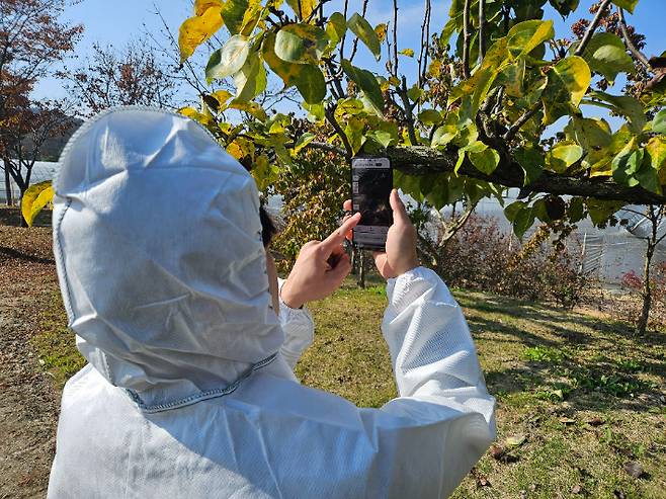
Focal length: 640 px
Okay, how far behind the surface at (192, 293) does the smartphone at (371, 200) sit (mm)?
378 mm.
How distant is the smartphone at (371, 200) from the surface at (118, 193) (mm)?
492 mm.
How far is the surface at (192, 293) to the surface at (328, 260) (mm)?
419 mm.
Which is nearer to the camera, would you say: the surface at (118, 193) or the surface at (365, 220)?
The surface at (118, 193).
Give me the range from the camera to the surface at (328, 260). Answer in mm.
1093 mm.
